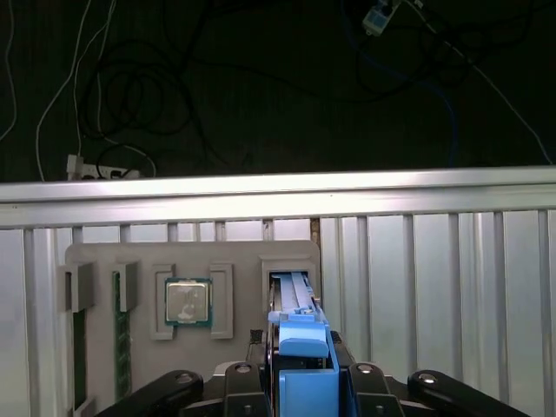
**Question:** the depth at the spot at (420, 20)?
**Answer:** Around 1120 millimetres.

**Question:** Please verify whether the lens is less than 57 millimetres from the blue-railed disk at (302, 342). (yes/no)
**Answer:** No.

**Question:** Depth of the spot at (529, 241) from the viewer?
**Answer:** Around 296 millimetres.

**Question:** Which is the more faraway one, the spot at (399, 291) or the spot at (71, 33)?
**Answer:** The spot at (71, 33).

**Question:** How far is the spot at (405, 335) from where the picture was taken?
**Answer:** Around 293 millimetres.

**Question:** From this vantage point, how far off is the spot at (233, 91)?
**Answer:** Around 1112 millimetres.

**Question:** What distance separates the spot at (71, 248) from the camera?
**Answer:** Around 278 millimetres.

